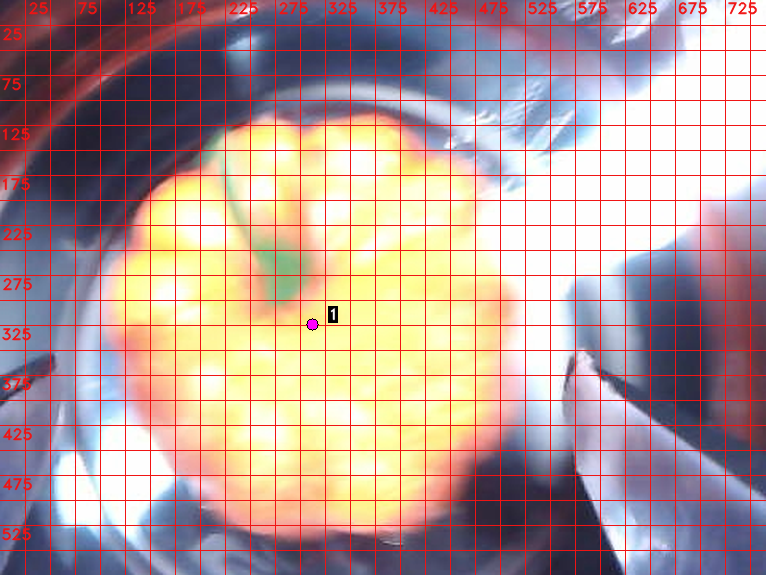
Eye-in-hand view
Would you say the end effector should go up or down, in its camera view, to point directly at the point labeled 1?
up
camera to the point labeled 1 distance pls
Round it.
5 in
